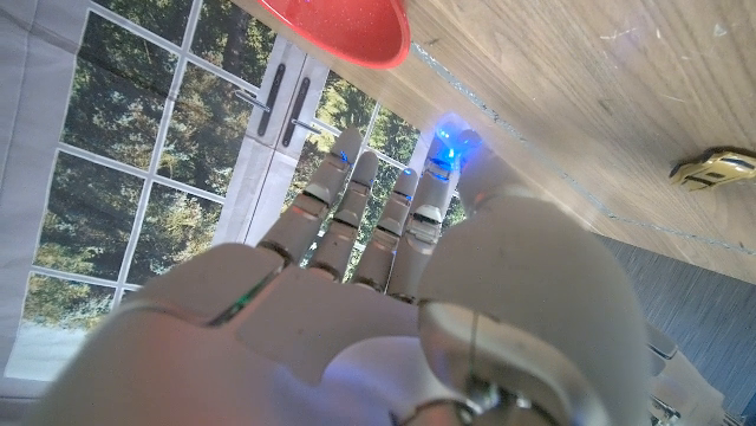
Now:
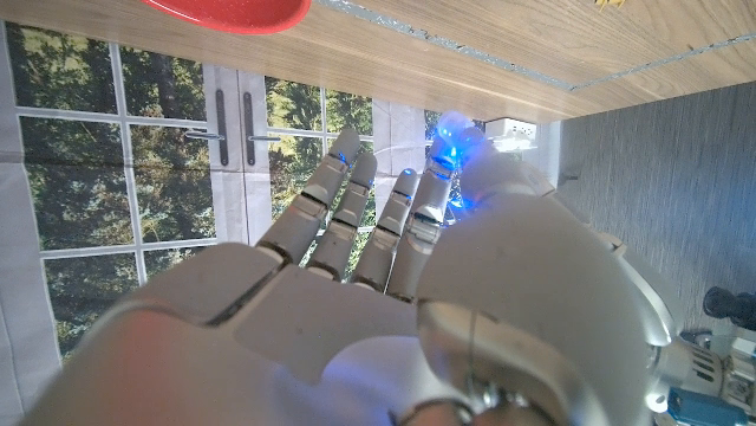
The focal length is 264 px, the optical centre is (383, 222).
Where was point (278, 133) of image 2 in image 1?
[321, 127]
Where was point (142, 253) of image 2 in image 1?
[151, 183]
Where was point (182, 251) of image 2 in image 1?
[189, 197]
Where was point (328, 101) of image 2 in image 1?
[380, 117]
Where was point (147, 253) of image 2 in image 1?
[155, 185]
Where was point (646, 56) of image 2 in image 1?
[695, 230]
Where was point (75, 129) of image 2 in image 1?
[136, 44]
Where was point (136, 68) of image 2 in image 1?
[215, 12]
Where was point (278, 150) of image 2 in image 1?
[314, 143]
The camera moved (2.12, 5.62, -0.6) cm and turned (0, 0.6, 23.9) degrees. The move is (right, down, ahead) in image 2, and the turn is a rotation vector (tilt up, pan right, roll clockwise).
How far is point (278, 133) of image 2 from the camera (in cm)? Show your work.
Match in image 1: (321, 127)
Lens distortion: small, but non-square pixels can throw off triangulation
Depth by eye: about 52.8 cm
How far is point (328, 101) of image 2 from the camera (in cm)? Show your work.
Match in image 1: (380, 117)
Lens distortion: small, but non-square pixels can throw off triangulation
Depth by eye: about 56.8 cm
